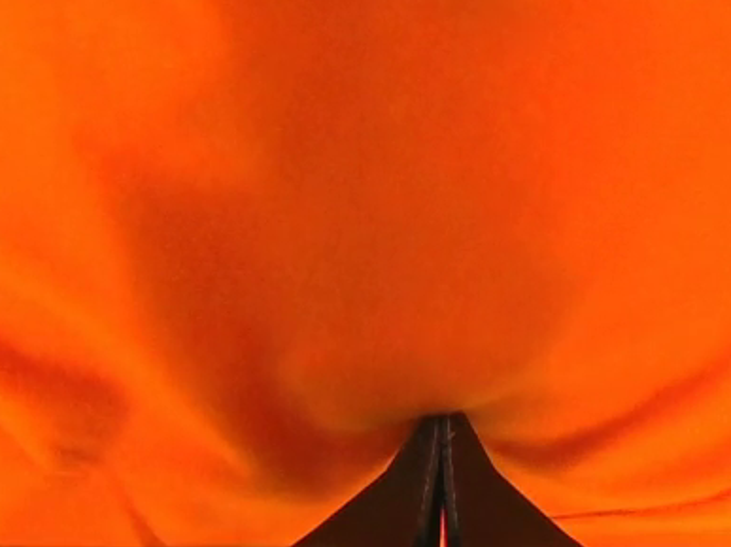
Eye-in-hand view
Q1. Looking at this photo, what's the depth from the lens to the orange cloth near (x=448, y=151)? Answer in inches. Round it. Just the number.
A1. 5

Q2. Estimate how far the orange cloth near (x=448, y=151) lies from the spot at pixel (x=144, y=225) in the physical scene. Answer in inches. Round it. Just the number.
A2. 2

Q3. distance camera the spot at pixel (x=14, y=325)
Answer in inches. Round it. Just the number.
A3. 5

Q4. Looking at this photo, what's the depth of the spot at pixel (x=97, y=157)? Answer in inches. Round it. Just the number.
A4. 5

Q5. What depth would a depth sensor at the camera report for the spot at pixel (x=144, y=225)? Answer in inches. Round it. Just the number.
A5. 5

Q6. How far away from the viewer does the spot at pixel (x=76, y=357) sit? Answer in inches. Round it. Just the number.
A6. 5

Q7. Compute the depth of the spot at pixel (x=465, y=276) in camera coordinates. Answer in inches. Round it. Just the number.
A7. 5

